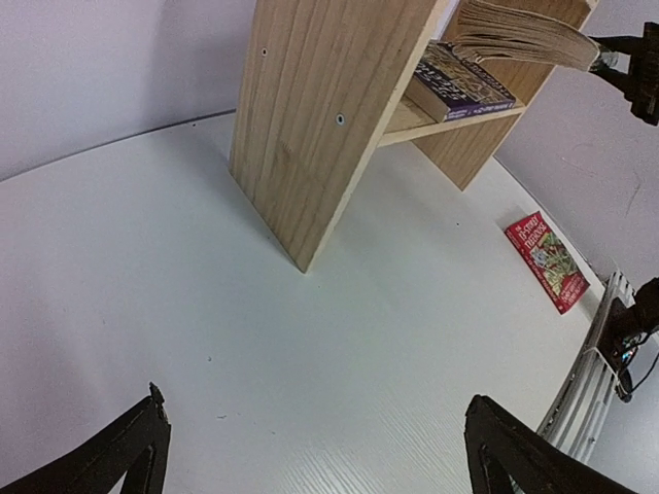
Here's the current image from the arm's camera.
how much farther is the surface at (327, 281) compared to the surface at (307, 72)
145 mm.
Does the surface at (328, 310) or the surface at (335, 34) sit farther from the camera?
The surface at (328, 310).
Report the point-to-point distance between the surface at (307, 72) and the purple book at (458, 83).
183 mm.
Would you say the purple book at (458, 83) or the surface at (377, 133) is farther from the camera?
The purple book at (458, 83).
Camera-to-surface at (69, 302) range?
320 mm.
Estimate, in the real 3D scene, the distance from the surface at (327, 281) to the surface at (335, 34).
287 mm.
